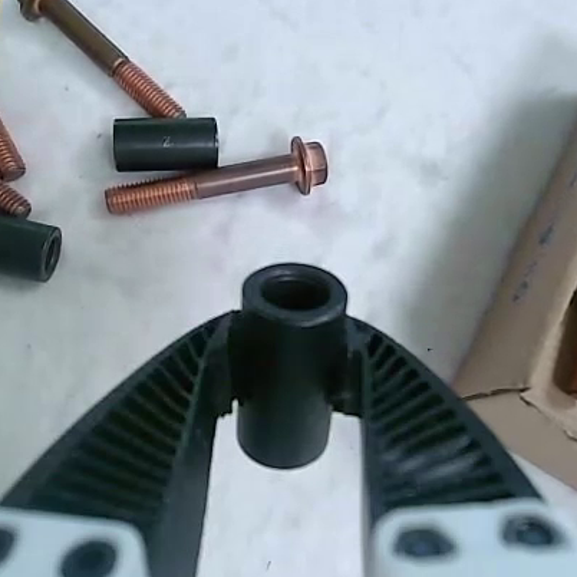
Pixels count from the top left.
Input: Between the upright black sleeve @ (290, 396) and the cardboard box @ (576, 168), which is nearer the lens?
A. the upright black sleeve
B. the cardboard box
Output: A
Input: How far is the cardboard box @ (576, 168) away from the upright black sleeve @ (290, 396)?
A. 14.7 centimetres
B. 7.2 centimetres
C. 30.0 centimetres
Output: A
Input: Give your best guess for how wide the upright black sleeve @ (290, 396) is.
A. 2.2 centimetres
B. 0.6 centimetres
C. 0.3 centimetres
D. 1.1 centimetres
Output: A
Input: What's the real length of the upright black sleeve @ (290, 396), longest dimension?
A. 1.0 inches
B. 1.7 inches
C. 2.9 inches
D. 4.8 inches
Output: B
